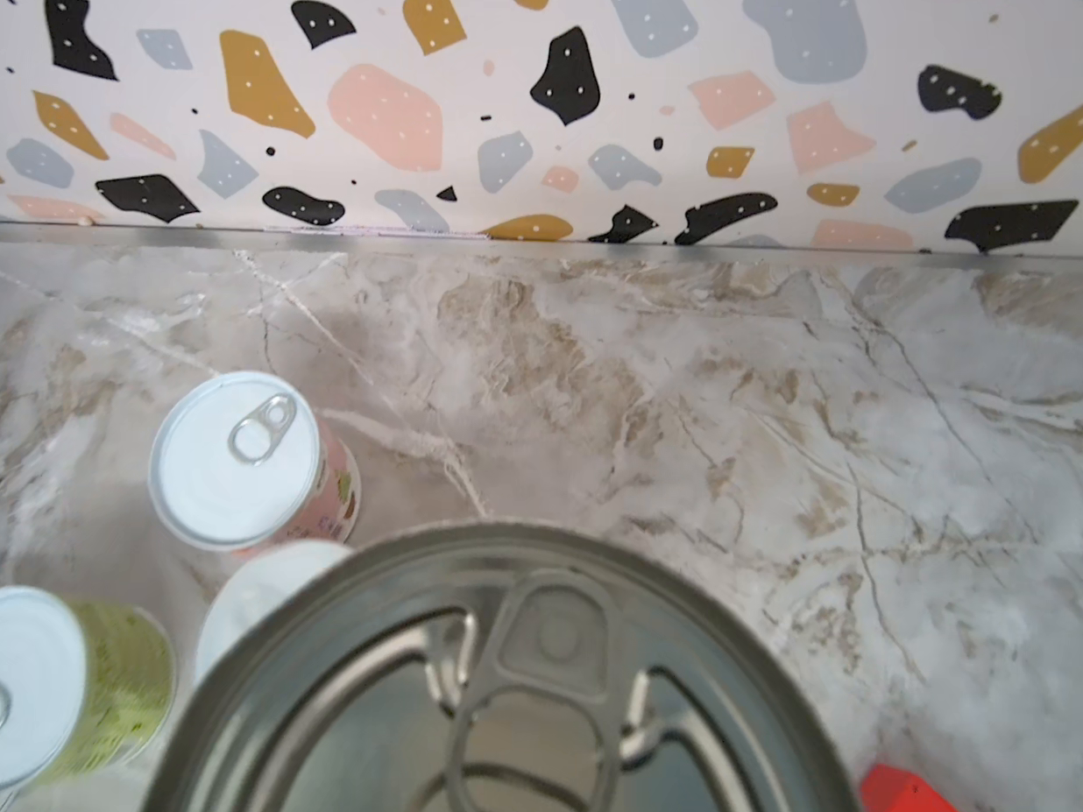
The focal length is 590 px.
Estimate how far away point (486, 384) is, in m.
0.322
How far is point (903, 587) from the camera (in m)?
0.279
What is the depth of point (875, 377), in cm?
30.7
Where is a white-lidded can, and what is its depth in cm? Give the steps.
Position in the image: (41, 685)
Opposite edges: (8, 587), (57, 778)
Apparent size = √((57 − 8)² + (778 − 587)²) = 197 px
Real size ≈ 7.5 cm
Distance = focal length × real size ÷ apparent size = 590 × 7.5 ÷ 197 = 22.5 cm
